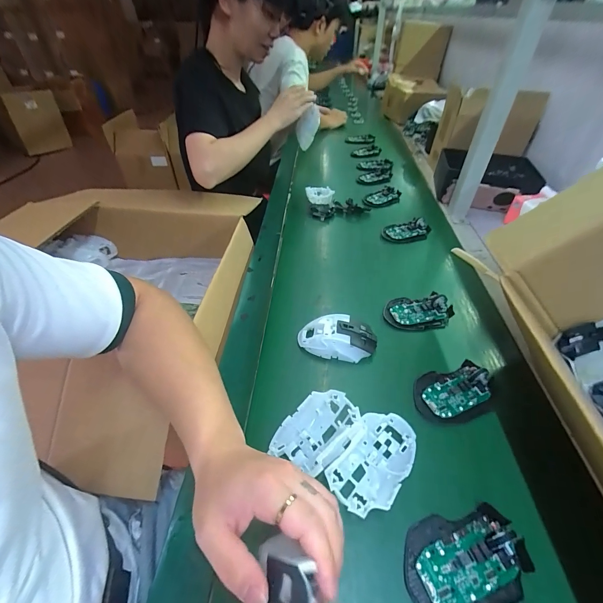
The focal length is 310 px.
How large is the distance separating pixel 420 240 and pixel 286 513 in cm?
62.7

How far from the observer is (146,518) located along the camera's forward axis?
37.7cm

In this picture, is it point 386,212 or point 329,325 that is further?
point 386,212

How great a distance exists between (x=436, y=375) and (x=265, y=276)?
0.34 metres

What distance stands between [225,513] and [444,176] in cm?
88.3

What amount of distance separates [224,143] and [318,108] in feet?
0.99

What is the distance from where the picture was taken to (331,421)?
37.0 centimetres

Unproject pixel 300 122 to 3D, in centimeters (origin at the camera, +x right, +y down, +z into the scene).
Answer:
(-0.3, -45.5, 78.2)

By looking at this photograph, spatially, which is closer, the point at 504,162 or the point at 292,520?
the point at 292,520

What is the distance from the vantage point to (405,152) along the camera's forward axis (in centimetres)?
105.1

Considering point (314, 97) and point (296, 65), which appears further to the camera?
point (296, 65)

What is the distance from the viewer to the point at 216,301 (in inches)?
26.78

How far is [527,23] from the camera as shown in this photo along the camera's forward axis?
1.524 ft

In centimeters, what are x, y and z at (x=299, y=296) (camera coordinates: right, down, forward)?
(-0.5, -1.2, 83.1)

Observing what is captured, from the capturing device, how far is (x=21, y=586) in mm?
225

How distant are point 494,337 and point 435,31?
53.88 inches

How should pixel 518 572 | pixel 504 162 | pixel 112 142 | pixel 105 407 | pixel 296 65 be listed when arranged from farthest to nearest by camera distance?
pixel 112 142, pixel 296 65, pixel 504 162, pixel 105 407, pixel 518 572

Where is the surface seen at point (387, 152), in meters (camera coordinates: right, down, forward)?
(0.306, -0.528, 1.092)

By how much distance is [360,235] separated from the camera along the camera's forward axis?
731 mm

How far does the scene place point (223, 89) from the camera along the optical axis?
2.396 feet

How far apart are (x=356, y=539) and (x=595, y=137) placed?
3.269ft

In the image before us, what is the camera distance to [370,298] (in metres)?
0.76

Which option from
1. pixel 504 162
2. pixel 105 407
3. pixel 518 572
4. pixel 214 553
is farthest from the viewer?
pixel 504 162
